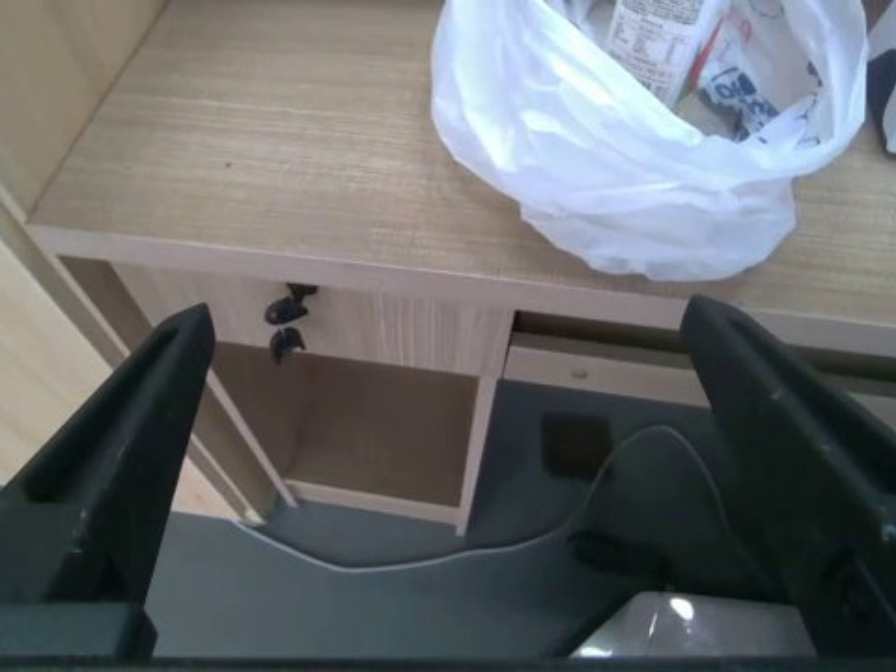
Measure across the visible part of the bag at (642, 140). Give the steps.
True size ≈ 20.9 cm
Opposite edges: (443, 140), (850, 140)
Size in pixels = 850 - 443 = 407 px
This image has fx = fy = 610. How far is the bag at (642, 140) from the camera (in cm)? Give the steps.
Depth = focal length × true size / size in pixels = 610 × 20.9 / 407 = 31.3 cm
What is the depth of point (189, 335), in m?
0.118
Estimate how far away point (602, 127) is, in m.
0.281
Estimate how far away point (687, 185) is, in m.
0.290
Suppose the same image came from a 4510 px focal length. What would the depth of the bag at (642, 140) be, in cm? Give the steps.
Depth = focal length × true size / size in pixels = 4510 × 20.9 / 407 = 231.6 cm
